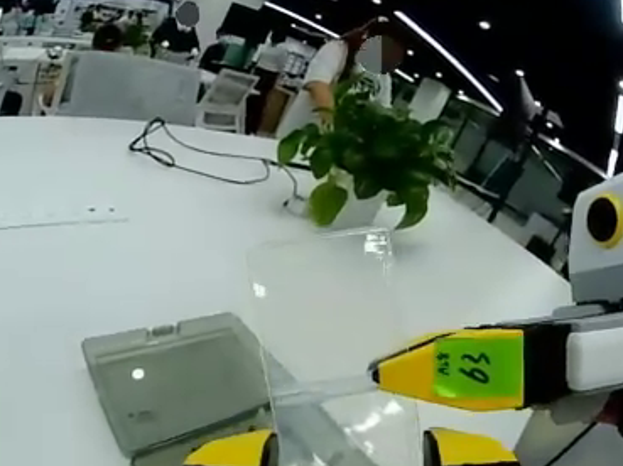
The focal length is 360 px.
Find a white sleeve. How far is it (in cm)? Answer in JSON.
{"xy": [326, 66], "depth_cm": 139.1}
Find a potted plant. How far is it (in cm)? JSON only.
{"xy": [379, 156], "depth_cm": 61.4}
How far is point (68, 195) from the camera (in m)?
0.429
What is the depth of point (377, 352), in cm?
12.7
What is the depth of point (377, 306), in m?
0.130
